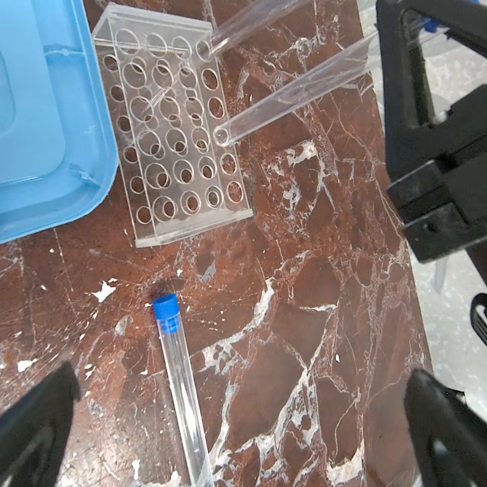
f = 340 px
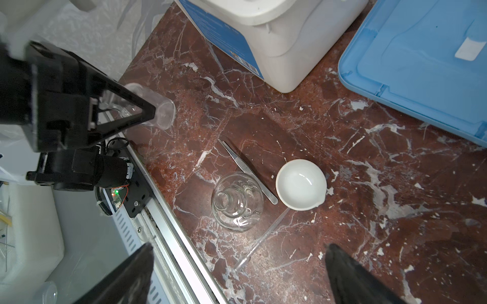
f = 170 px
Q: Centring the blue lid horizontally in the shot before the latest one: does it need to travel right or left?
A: Right.
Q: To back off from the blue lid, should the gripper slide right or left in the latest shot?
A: Left.
